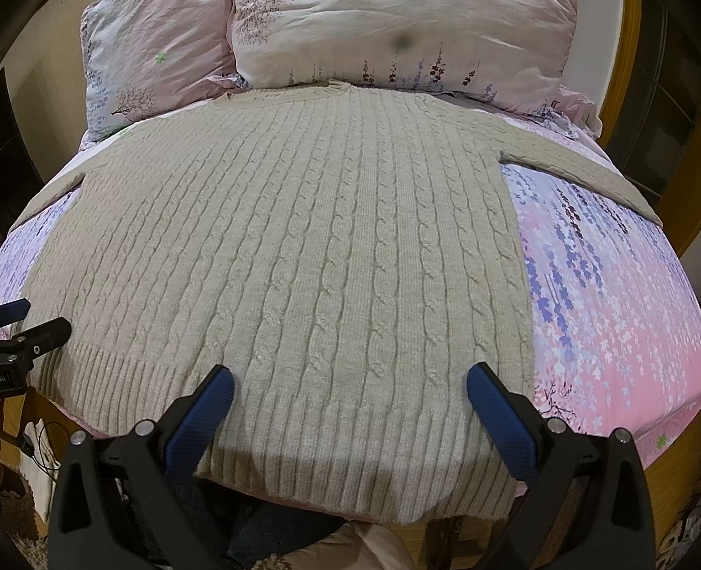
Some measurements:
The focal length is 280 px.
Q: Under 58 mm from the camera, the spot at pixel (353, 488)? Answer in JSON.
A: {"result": false}
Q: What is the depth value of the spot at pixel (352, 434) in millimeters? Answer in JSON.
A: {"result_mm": 98}
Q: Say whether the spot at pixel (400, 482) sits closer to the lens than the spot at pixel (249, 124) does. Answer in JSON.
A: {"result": true}
